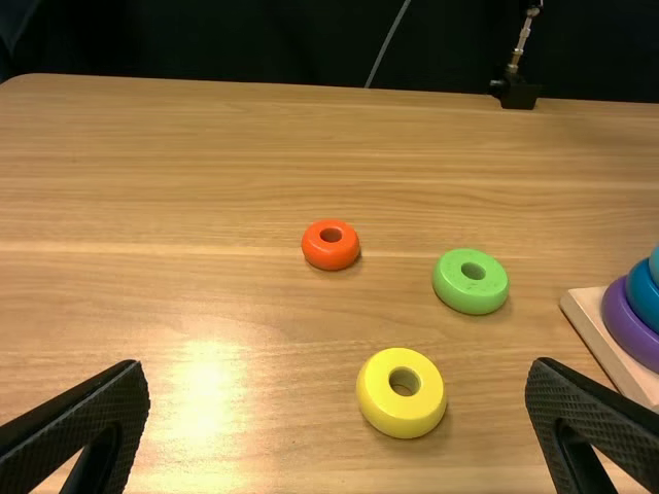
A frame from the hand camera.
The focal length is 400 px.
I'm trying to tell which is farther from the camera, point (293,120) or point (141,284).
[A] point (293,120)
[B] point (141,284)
[A] point (293,120)

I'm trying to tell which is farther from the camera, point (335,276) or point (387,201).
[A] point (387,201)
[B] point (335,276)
[A] point (387,201)

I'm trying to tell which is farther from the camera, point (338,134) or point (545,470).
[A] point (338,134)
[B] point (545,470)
[A] point (338,134)

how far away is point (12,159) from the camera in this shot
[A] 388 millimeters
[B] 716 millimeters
[A] 388 millimeters

